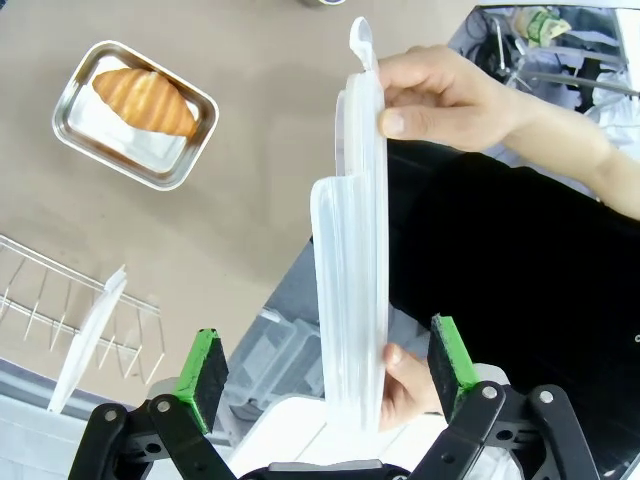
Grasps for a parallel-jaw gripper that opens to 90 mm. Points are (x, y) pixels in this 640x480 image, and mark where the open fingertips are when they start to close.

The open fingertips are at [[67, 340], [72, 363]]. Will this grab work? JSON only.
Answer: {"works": false, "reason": "too_narrow"}

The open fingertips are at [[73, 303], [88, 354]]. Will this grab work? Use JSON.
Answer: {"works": true}

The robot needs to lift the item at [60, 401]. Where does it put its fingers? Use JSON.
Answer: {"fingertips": [[56, 347], [82, 357]]}

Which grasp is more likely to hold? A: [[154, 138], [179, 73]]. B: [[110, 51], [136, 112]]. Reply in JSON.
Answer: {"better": "A", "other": "too_narrow"}

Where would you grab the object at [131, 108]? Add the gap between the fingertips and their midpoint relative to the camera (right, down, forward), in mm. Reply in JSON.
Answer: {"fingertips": [[120, 122], [173, 70]], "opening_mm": 90, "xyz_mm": [-210, -183, 379]}

